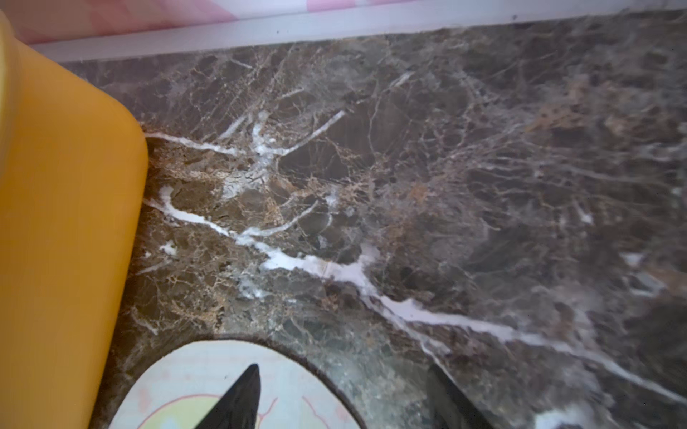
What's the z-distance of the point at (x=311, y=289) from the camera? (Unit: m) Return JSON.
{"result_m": 0.126}
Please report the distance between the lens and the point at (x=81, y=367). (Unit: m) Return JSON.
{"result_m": 0.126}
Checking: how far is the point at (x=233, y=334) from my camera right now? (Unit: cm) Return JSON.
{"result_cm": 13.4}
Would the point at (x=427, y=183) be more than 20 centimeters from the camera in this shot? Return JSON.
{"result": false}
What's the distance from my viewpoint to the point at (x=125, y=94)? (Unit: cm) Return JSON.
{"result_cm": 17.2}
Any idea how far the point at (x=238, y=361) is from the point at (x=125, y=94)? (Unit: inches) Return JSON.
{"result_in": 7.4}
